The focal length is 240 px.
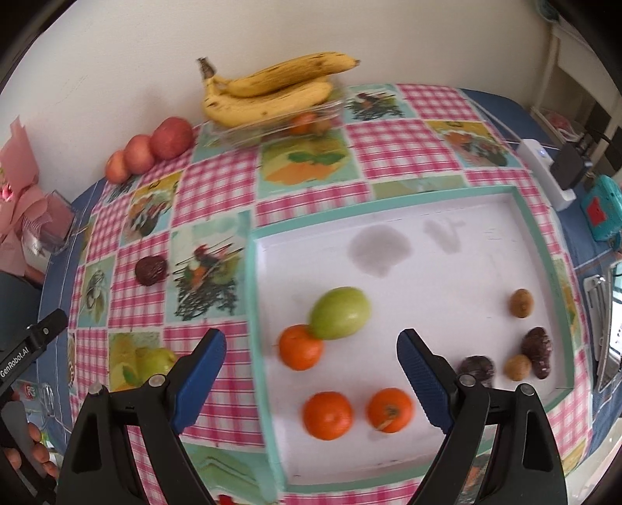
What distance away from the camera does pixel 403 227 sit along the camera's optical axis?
8.55 inches

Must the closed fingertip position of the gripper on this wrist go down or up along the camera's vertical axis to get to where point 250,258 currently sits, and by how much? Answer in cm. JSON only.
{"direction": "up", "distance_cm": 4.4}

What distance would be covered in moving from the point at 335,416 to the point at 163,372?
0.539 feet

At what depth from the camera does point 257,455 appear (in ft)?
0.540

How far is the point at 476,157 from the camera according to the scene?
229 millimetres

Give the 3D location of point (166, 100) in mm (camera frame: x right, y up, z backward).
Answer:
(-275, 319, -310)

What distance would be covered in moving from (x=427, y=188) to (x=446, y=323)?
0.464 ft

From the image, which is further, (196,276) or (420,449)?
(196,276)

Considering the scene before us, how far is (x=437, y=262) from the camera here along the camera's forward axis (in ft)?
0.653

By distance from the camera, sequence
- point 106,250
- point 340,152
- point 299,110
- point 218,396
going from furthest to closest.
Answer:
point 106,250 → point 340,152 → point 299,110 → point 218,396

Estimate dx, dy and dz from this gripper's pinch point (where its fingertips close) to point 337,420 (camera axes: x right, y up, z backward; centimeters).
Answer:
(1.8, -7.1, -1.2)

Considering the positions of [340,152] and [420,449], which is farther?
[340,152]

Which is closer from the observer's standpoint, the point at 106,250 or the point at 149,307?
the point at 149,307

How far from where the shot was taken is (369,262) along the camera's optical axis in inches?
8.32

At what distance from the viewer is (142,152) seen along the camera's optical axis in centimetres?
31.7

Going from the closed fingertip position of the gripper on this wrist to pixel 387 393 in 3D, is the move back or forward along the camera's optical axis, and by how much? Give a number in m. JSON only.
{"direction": "forward", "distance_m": 0.021}

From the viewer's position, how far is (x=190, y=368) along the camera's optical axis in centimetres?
7.5

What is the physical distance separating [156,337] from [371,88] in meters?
0.497

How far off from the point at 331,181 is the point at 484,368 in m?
0.233

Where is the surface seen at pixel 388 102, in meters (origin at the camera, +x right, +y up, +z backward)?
(0.128, 0.267, -0.305)

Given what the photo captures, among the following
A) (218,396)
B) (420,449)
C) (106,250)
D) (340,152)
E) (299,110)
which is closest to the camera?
(420,449)

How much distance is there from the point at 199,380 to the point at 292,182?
0.754 ft

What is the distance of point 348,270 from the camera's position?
0.212m

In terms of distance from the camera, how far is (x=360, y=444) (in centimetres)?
15.5

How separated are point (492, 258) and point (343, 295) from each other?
16.2 cm

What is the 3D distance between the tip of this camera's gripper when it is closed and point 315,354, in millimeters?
48

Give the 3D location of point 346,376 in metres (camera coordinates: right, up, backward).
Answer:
(0.030, -0.090, -0.180)
